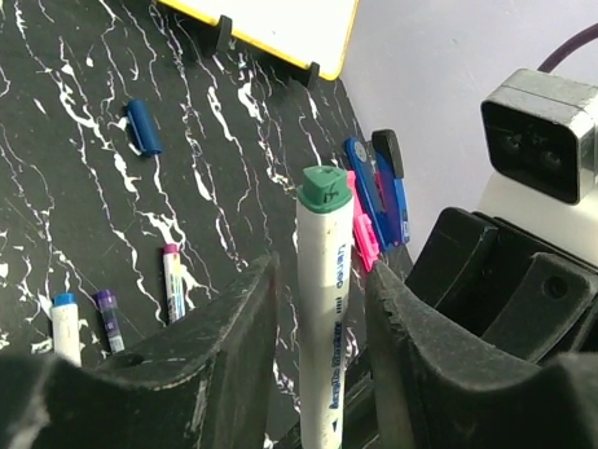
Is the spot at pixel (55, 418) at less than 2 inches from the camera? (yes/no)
yes
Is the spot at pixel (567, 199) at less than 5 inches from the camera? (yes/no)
no
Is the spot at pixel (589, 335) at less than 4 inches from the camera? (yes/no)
no
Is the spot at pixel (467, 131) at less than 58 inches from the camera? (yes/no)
yes
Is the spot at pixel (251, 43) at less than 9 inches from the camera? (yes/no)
no
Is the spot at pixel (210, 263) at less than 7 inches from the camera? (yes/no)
no
